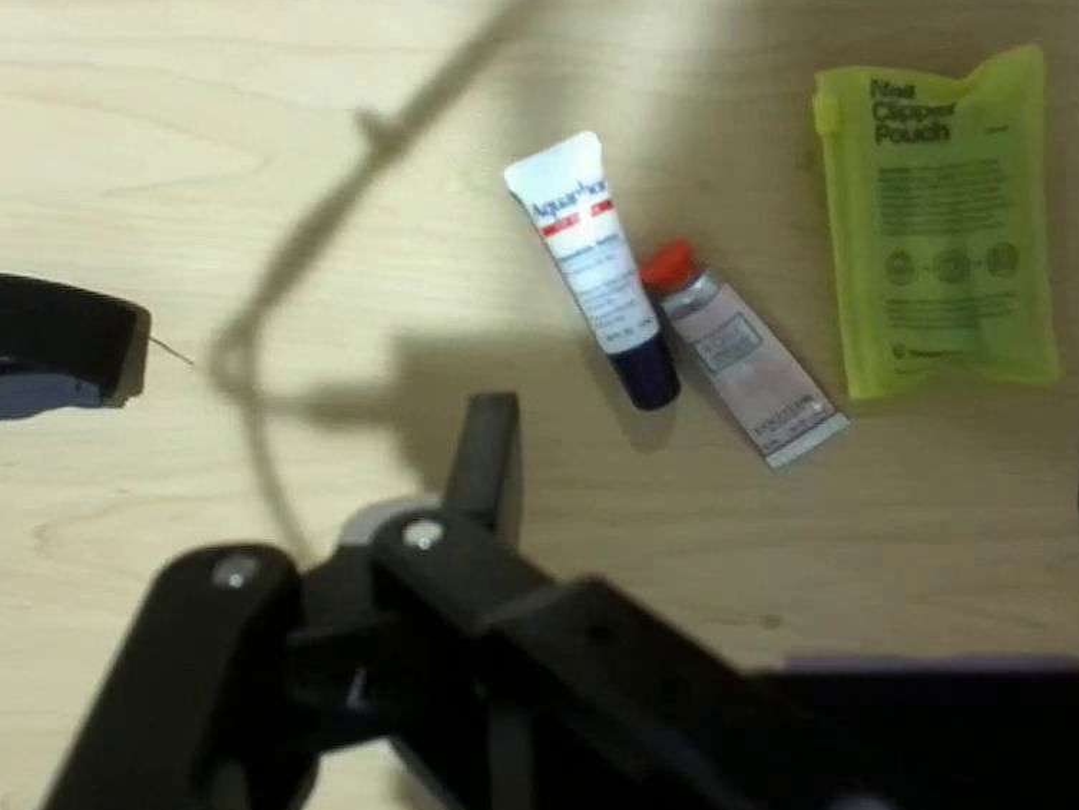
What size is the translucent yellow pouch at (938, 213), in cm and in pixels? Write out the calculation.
True size ~ 8.2 cm
Edge pixels: (927, 74), (951, 363)
Apparent size = sqrt((951 - 927)**2 + (363 - 74)**2) = 290 px
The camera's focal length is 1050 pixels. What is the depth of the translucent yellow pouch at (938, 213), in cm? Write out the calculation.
Depth = focal length * true size / apparent size = 1050 * 8.2 / 290 = 29.7 cm
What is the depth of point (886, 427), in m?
0.33
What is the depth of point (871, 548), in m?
0.35
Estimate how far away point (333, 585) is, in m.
0.12
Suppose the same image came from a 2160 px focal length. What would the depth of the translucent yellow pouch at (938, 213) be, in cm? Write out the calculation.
Depth = focal length * true size / apparent size = 2160 * 8.2 / 290 = 61.1 cm
